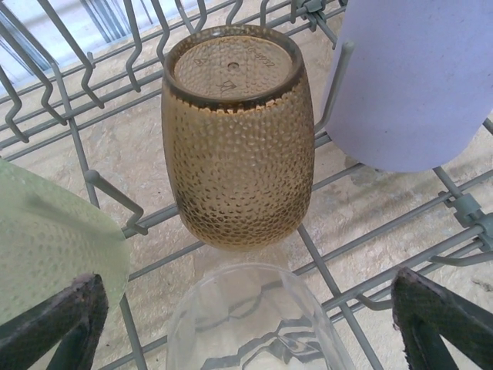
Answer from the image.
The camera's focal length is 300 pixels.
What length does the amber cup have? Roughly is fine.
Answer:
Roughly 96 millimeters.
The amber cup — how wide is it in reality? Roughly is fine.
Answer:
It measures about 58 millimeters.
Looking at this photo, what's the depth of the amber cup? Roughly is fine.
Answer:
About 93 millimeters from the camera.
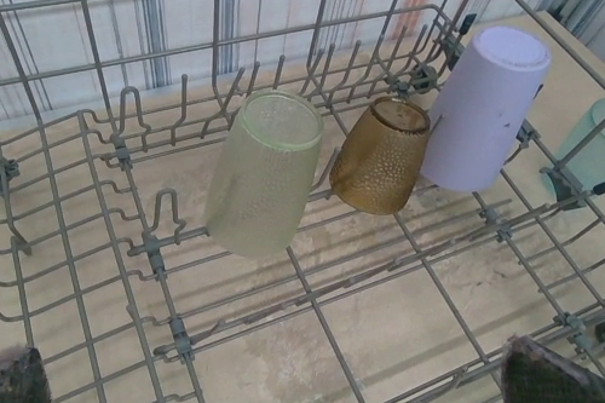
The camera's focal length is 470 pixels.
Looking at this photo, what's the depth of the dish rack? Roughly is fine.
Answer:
About 425 millimeters from the camera.
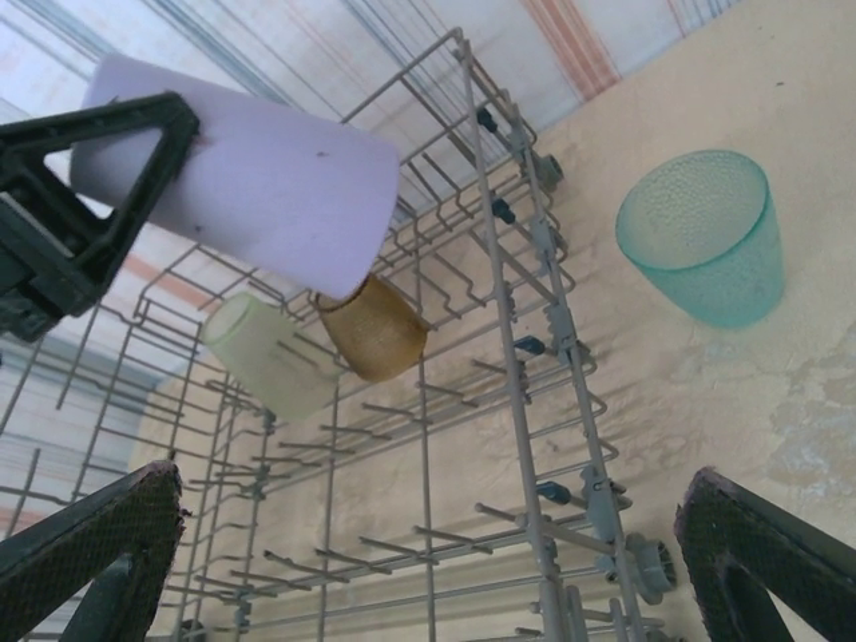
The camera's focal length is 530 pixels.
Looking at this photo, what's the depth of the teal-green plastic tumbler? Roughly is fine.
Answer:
About 330 millimeters from the camera.
